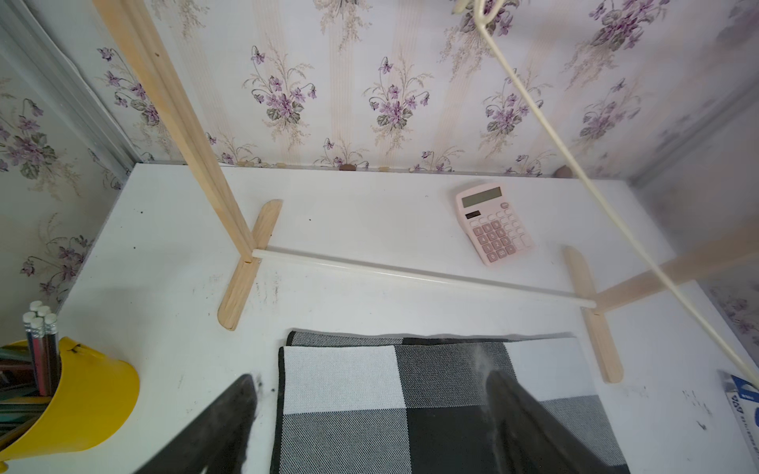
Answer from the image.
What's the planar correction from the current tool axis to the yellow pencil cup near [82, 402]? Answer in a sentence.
In the tool frame, pointing the fingers straight at the yellow pencil cup near [82, 402] calls for a shift of 0.295 m left and 0.176 m down.
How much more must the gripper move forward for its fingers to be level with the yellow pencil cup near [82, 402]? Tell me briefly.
Roughly 0.106 m ahead of the tips.
